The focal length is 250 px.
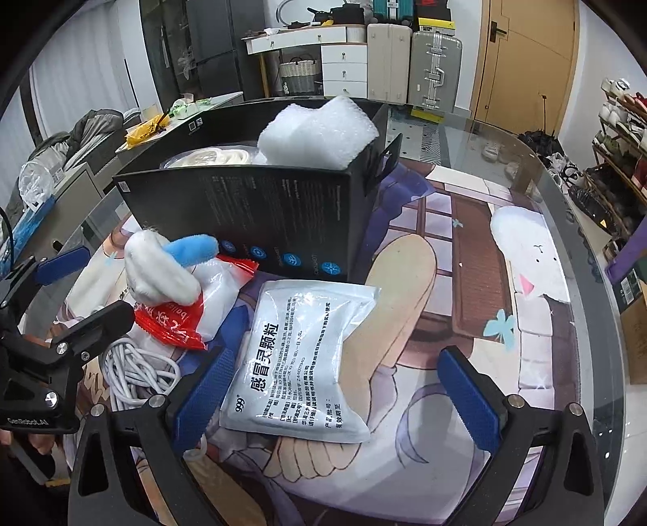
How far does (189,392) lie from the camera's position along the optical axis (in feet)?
0.23

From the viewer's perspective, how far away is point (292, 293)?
4.71 inches

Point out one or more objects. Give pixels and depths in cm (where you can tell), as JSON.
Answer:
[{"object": "red snack packet", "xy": [174, 324], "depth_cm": 10.4}, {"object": "printed mat", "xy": [465, 291], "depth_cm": 13.8}, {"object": "white medicine pouch", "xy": [303, 360], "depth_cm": 10.1}, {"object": "white cable coil", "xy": [134, 372]}, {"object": "blue cap", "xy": [194, 250], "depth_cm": 9.5}, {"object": "black box", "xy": [251, 211], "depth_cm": 10.9}]

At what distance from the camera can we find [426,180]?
209mm

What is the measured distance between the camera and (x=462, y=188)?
8.01 inches

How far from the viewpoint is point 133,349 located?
11.3 centimetres

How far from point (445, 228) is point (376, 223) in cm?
5.4

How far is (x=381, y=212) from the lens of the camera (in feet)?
0.59

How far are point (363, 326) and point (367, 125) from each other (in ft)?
0.31

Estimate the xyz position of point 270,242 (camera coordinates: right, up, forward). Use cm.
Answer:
(-3.4, 2.0, 12.4)

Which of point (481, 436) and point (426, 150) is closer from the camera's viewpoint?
point (481, 436)

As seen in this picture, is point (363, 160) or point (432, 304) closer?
point (363, 160)

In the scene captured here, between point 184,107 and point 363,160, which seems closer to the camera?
point 363,160

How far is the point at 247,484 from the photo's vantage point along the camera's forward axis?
80 millimetres

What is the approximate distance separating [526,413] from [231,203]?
0.15 meters

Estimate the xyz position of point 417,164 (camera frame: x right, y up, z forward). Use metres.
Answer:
(0.085, 0.121, 0.229)

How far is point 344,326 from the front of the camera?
110mm

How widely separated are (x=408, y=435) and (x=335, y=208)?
10.5 centimetres
